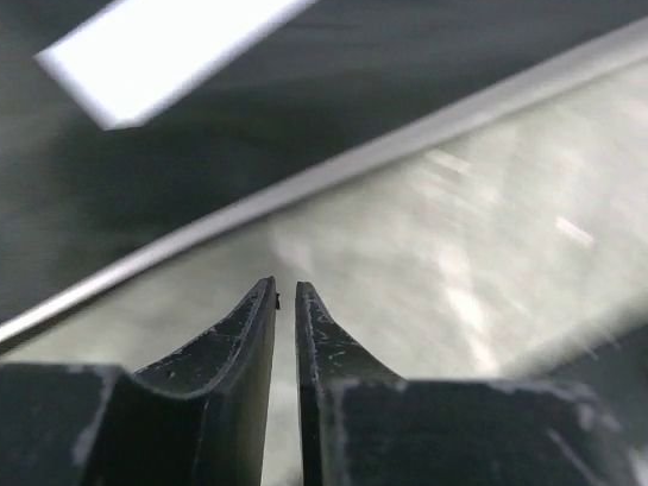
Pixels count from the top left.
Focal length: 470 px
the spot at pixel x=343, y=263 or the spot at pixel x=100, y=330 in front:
The spot at pixel x=100, y=330.
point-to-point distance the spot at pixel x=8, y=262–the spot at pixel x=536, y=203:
25.4 cm.
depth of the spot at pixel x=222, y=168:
18.3 cm.
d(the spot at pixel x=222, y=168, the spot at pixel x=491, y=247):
15.3 cm.
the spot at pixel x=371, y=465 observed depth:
3.1 cm.
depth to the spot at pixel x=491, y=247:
25.5 cm.
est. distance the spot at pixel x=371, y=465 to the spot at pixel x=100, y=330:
16.9 cm.
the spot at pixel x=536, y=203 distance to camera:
26.4 cm.
